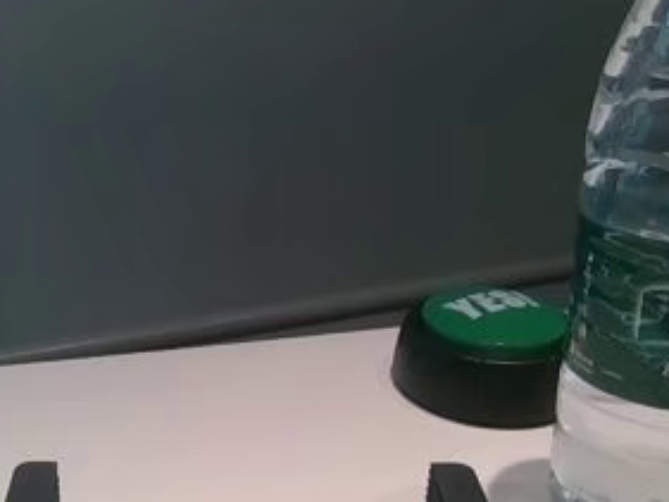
The depth at the low round black button @ [482, 348] is 16.2 inches.
Of the point at [398, 303] and the point at [379, 162], the shallower in depth is the point at [398, 303].
The point at [234, 24] has a depth from the camera of 36.5 inches.
In camera coordinates, the point at [620, 400] has a depth of 11.8 inches.
